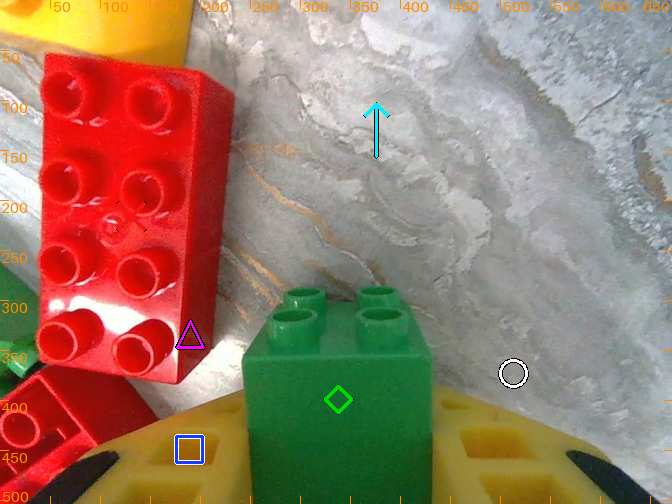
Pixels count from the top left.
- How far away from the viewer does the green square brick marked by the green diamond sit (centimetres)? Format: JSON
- {"value_cm": 6.6}
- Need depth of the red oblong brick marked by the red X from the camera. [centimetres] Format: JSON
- {"value_cm": 8.1}
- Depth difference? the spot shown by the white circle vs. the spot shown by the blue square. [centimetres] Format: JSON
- {"value_cm": 3.0}
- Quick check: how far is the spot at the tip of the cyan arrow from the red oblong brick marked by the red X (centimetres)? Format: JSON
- {"value_cm": 5.7}
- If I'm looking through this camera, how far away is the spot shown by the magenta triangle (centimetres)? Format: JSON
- {"value_cm": 8.9}
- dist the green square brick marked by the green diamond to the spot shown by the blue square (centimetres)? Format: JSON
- {"value_cm": 2.7}
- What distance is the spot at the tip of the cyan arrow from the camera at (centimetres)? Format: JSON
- {"value_cm": 9.2}
